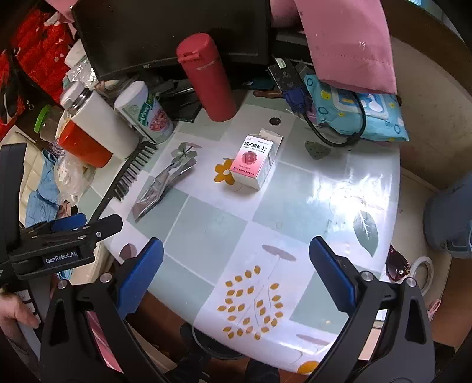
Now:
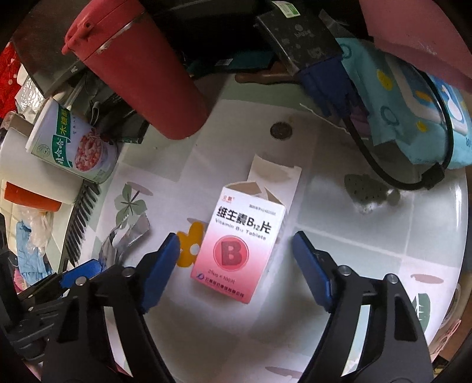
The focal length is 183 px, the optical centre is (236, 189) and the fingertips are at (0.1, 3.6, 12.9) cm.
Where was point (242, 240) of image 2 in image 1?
[254, 152]
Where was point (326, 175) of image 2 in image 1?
[295, 141]
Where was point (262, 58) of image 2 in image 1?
[268, 85]
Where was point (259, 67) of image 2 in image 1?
[267, 89]
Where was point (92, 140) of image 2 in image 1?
[163, 113]
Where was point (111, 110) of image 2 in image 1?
[165, 101]
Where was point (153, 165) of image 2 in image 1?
[202, 133]
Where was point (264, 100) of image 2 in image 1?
[267, 106]
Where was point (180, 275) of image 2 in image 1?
[216, 186]
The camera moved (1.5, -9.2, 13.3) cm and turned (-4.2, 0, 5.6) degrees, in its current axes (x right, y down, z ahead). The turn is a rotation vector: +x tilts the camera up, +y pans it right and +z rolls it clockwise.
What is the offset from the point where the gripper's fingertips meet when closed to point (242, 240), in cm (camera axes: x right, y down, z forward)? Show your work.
In image 1: (254, 152)
Lens distortion: small
Without the rotation = (254, 152) rotated by (4.2, 0, -5.6) degrees = (250, 136)
Disparity in y = 136 − 240 = -104 px
Pixels from centre = 136 − 189 = -53 px
Depth = (focal length × move down − pixels from centre × move ahead) / disparity = (183 × (-9.2) − (-53) × 13.3) / (-104) = (-1683.6 − (-704.9)) / (-104) = -978.7 / (-104) = 9.4 cm
Right of the camera = (x − centre x) × depth / focal length = (242 − 236) × 9.4 / 183 = 0.3 cm
Down from the camera = (y − centre y) × depth / focal length = (240 − 189) × 9.4 / 183 = 2.6 cm
From the fingertips = (right, down, depth) − fingertips = (0.3, 2.6, 9.4) − (0.1, 3.6, 12.9) = (0.2, -1.0, -3.5) cm
Between the fingers? no
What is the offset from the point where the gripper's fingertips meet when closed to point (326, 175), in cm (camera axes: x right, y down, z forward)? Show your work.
In image 1: (295, 141)
Lens distortion: too large to triangulate
Estimated depth ≈ 12.7 cm
Right of the camera ≈ 6.8 cm
Down from the camera ≈ -1.1 cm
From the fingertips = (right, down, depth) − fingertips = (6.8, -1.1, 12.7) − (0.1, 3.6, 12.9) = (6.7, -4.7, -0.2) cm
Between the fingers? no
